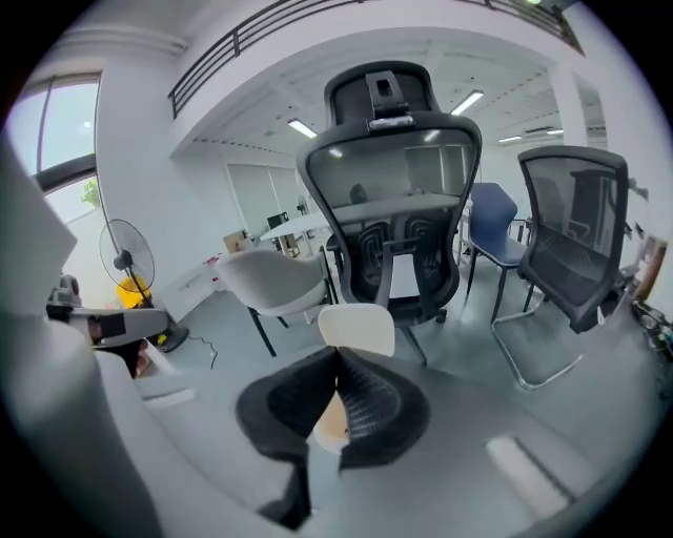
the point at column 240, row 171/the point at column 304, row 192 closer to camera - the point at column 240, row 171
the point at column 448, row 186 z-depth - 37.8 cm
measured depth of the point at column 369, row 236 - 54.5 cm
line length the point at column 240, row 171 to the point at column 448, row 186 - 438.5 cm
